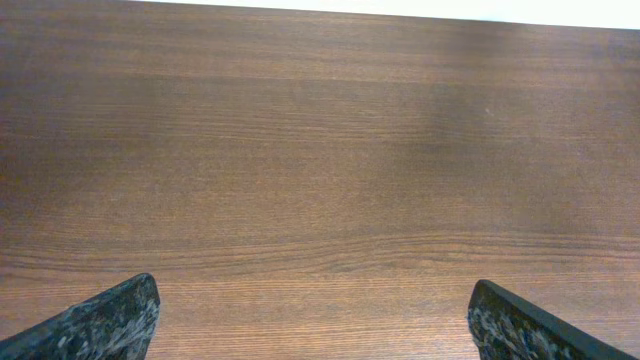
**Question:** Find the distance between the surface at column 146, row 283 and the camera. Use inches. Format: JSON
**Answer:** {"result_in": 3.4}

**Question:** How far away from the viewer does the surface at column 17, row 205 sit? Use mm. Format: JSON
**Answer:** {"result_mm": 361}

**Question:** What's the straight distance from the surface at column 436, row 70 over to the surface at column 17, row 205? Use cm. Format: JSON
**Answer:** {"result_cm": 58.1}

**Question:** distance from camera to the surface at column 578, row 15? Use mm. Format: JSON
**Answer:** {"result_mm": 575}

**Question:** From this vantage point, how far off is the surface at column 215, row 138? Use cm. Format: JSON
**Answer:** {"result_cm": 42.2}

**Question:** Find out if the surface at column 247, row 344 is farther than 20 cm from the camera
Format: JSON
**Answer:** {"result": true}

